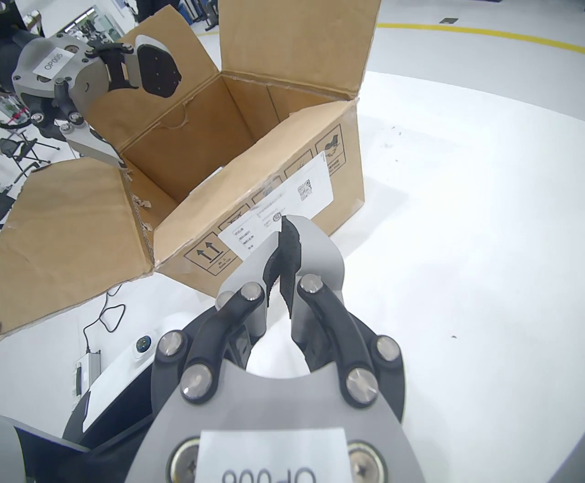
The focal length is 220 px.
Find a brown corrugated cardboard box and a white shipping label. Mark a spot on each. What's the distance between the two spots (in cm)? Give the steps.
Brown corrugated cardboard box: at (82, 230), depth ≈ 20.7 cm
White shipping label: at (307, 191), depth ≈ 22.8 cm
Offset across the image ≈ 22.3 cm
Depth offset = 22.8 - 20.7 = 2.1 cm
Straight-line distance = sqrt(offset across the image^2 + depth offset^2) = sqrt(22.3^2 + 2.1^2) = 22.4 cm
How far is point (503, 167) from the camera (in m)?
0.270
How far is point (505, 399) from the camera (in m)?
0.171
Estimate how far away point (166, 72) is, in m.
0.222
